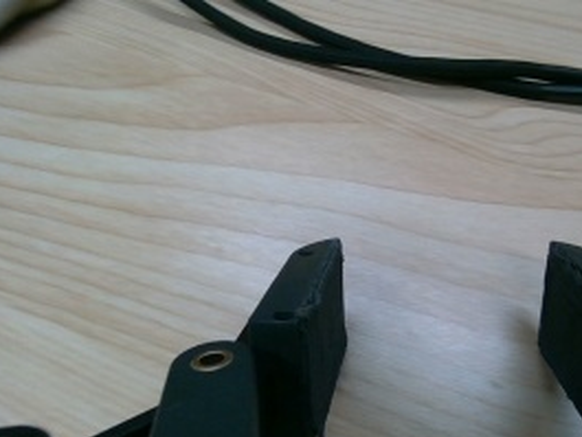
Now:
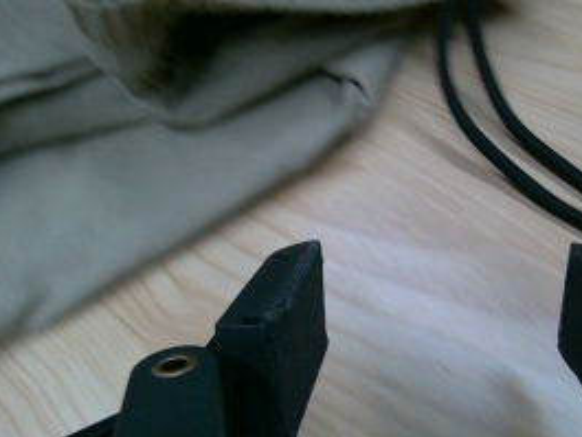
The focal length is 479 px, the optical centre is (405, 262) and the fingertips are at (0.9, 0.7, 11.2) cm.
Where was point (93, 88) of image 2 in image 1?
out of view
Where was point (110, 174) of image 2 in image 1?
out of view
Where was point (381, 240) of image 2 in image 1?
[80, 88]
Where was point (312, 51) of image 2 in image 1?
out of view
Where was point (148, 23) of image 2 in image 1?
out of view
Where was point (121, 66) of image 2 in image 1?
out of view
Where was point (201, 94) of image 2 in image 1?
out of view
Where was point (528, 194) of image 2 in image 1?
[230, 33]
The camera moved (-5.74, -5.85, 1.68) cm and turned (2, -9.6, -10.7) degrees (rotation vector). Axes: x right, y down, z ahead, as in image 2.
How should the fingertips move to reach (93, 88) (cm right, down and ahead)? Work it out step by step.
Same point in image 1: out of view, so can't triangulate
Depth by eye: about 17.0 cm
Right of the camera = (x - centre x) * depth / focal length = (93 - 405) * 17.0 / 479 = -11.1 cm
Down from the camera = (y - centre y) * depth / focal length = (88 - 262) * 17.0 / 479 = -6.2 cm
From the fingertips = (right, down, depth) - fingertips = (-11.1, -6.2, 17.0) - (0.9, 0.7, 11.2) = (-12.0, -6.9, 5.8) cm
Is that point where the fingertips would close? no
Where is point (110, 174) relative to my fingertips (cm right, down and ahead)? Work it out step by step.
Same point in image 1: out of view, so can't triangulate
Depth by eye: about 16.3 cm
Right of the camera = (x - centre x) * depth / focal length = (110 - 405) * 16.3 / 479 = -10.0 cm
Down from the camera = (y - centre y) * depth / focal length = (174 - 262) * 16.3 / 479 = -3.0 cm
From the fingertips = (right, down, depth) - fingertips = (-10.0, -3.0, 16.3) - (0.9, 0.7, 11.2) = (-10.9, -3.7, 5.1) cm
Is that point where the fingertips would close? no
